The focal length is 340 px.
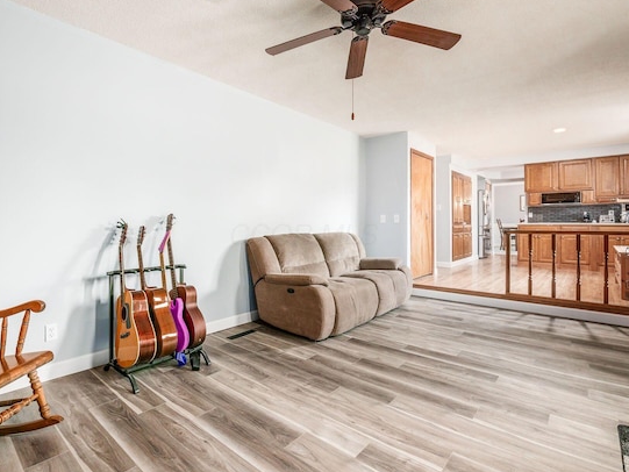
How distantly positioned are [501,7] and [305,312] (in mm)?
2700

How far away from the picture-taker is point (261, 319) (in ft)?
12.1

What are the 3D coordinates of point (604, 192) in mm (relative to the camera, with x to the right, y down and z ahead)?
(5569, -843, 6822)

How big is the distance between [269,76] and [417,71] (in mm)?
1404

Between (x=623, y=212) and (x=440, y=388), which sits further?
(x=623, y=212)

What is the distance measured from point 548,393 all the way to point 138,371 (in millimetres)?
2745

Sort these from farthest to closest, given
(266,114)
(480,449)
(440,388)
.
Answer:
(266,114), (440,388), (480,449)

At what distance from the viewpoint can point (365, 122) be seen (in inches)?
193

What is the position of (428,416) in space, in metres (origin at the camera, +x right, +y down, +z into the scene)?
(0.63, 1.00, 1.94)

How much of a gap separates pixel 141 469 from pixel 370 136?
17.1 feet

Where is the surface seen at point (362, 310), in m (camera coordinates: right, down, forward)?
(0.47, 0.75, 3.47)

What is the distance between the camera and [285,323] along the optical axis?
10.9 ft

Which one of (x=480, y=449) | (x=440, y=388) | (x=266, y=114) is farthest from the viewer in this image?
(x=266, y=114)

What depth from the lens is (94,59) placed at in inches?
98.7

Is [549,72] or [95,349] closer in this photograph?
[95,349]

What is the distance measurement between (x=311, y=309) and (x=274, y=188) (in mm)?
1607

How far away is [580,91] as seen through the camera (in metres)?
3.82

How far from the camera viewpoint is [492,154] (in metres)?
7.38

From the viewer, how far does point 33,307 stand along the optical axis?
67.9 inches

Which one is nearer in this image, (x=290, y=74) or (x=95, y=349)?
(x=95, y=349)

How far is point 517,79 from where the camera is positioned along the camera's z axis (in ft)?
11.5

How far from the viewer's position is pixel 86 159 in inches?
97.3

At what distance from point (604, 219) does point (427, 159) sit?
409 cm
